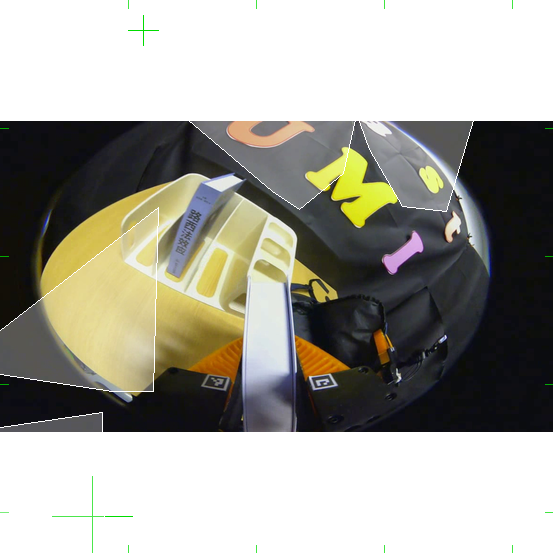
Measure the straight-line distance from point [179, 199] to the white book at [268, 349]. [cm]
around 44.0 cm
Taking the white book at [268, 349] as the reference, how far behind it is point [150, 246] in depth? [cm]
around 17.7 cm
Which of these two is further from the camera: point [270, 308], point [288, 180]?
point [288, 180]
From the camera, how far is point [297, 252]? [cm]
around 72.8 cm
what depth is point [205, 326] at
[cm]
around 29.8 cm
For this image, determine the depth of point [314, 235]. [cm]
around 64.6 cm
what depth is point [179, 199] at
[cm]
around 29.3 cm
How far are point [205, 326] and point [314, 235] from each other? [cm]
around 59.2 cm
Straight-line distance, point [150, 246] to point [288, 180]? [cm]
around 54.0 cm
